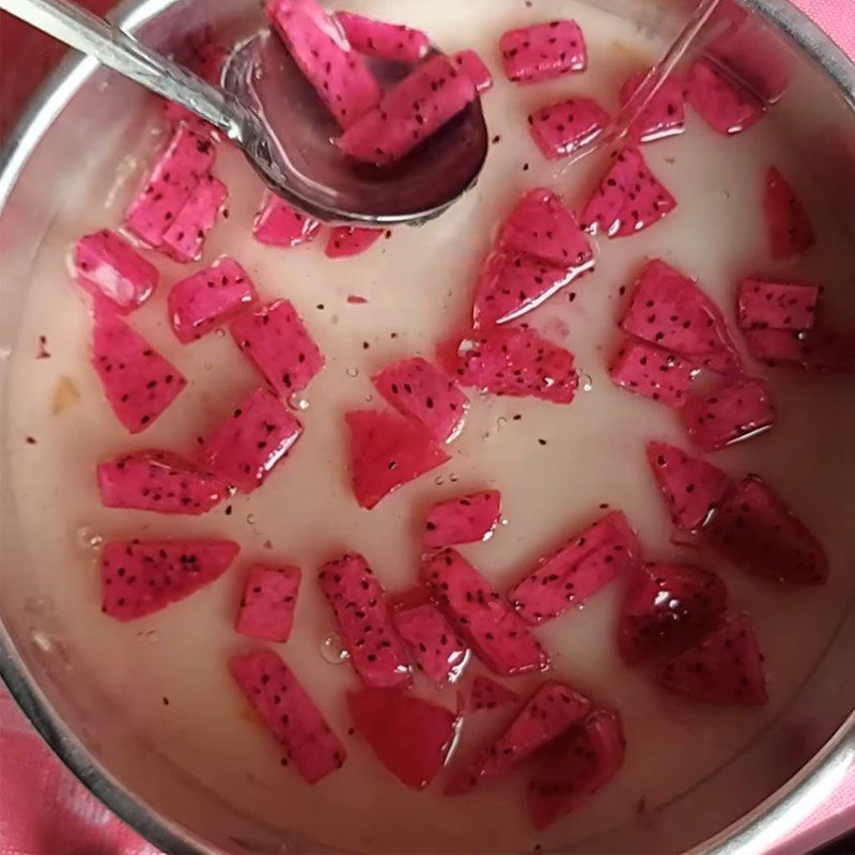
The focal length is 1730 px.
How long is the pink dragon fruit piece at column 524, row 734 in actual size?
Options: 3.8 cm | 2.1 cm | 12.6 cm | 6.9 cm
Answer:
3.8 cm
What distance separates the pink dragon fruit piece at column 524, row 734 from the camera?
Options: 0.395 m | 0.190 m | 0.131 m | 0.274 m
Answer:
0.395 m
